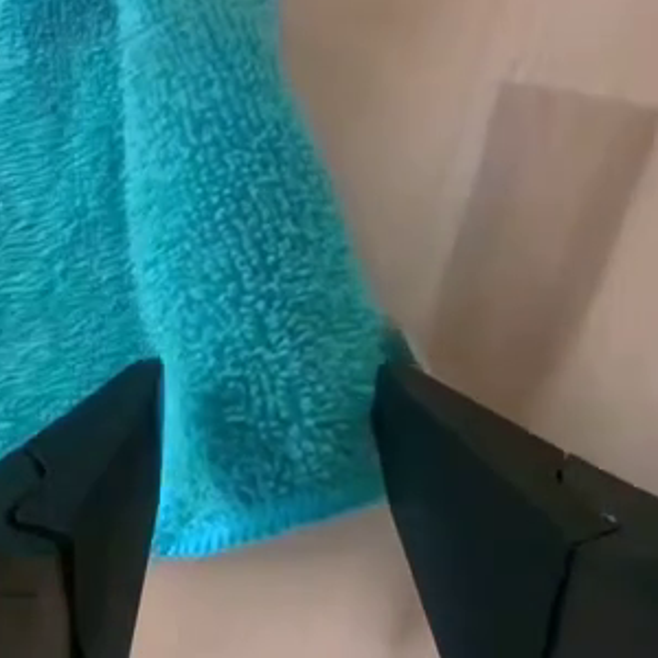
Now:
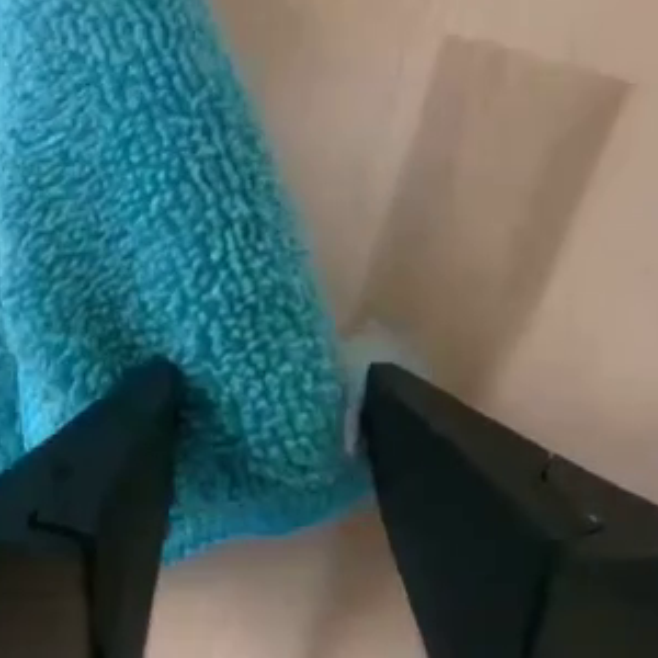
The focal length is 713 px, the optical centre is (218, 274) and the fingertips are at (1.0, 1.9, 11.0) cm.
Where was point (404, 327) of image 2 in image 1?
[466, 339]
